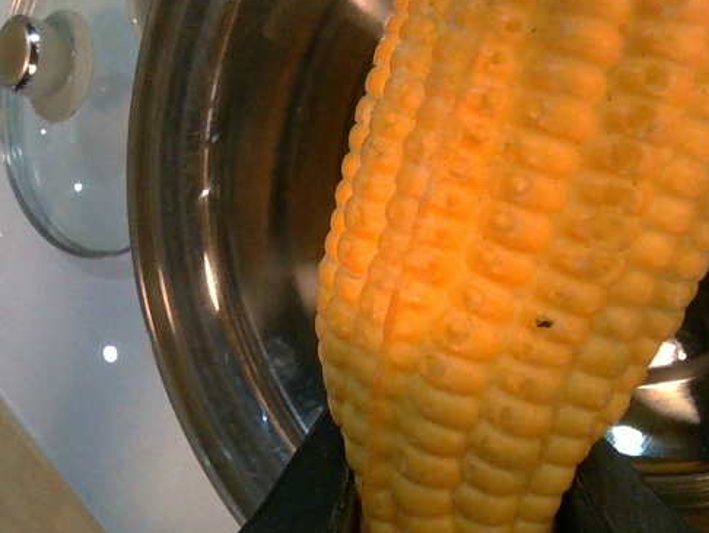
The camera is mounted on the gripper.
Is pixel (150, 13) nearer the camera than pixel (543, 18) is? no
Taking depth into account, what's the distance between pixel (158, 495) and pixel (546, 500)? approximately 36.8 centimetres
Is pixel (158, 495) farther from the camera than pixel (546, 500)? yes
